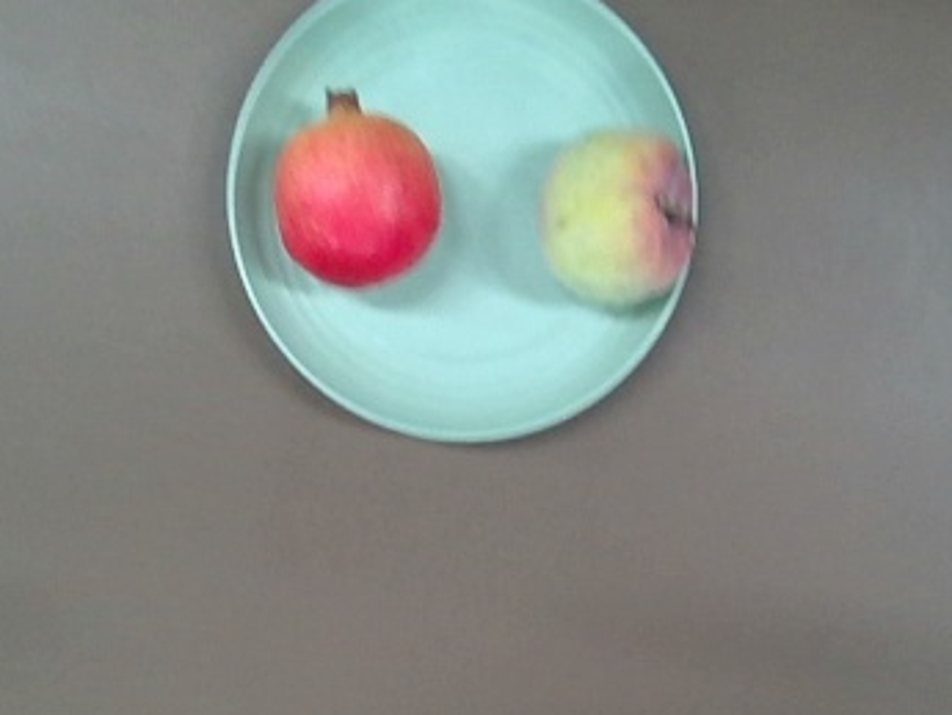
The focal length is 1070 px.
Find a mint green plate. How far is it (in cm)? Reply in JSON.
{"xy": [492, 53], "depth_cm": 52.1}
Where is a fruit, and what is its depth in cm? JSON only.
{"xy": [357, 178], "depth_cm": 46.9}
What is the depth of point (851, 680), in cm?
58.5
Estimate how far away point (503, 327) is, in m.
0.545
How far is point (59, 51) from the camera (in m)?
0.518
